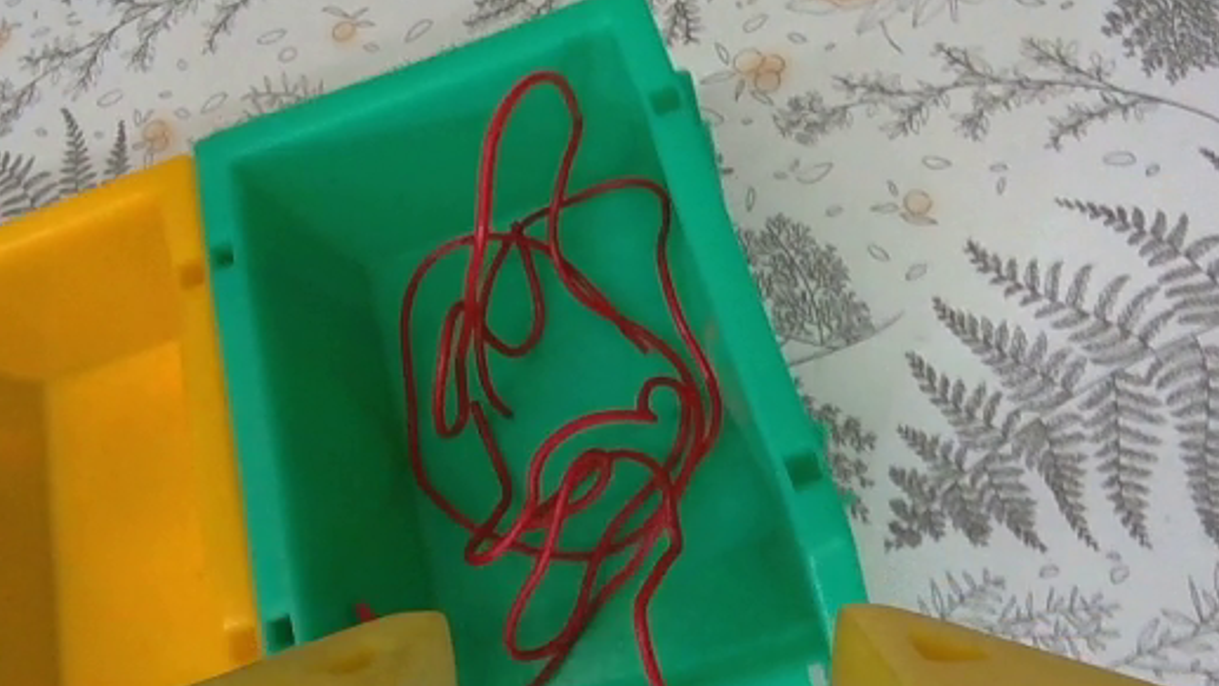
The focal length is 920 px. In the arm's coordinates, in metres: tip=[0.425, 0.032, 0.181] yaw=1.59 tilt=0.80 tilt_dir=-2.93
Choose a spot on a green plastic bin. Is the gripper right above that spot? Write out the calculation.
Green plastic bin: pixel (328, 194)
Where the gripper would land: (756, 638)
Error right in the image ≈ -0.104 m
Error up in the image ≈ 0.116 m
Image right, in the arm's axes = (cos(yaw), sin(yaw)) = (cos(1.59), sin(1.59)) = (-0.019, 1.000)
Image up, in the arm's axes = (-sin(yaw), cos(yaw)) = (-1.000, -0.019)
Move = error right × image right + error up × image up = -0.104 × (-0.019, 1.000) + 0.116 × (-1.000, -0.019) = (-0.114, -0.106) m
Goal = tip + move = (0.425, 0.032) + (-0.114, -0.106) = (0.311, -0.074) m
Length of the move = √((-0.114)² + (-0.106)²) = 0.156 m
Lined up (within 0.02 m)? 0.156 ≥ 0.02, so no
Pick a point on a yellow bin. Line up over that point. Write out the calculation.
Yellow bin: pixel (62, 578)
Where the gripper would land: (756, 638)
Error right in the image ≈ -0.213 m
Error up in the image ≈ 0.021 m
Image right, in the arm's axes = (cos(yaw), sin(yaw)) = (cos(1.59), sin(1.59)) = (-0.019, 1.000)
Image up, in the arm's axes = (-sin(yaw), cos(yaw)) = (-1.000, -0.019)
Move = error right × image right + error up × image up = -0.213 × (-0.019, 1.000) + 0.021 × (-1.000, -0.019) = (-0.017, -0.213) m
Goal = tip + move = (0.425, 0.032) + (-0.017, -0.213) = (0.408, -0.181) m
Length of the move = √((-0.017)² + (-0.213)²) = 0.214 m
Already lined up (within 0.02 m)? 0.214 ≥ 0.02, so no
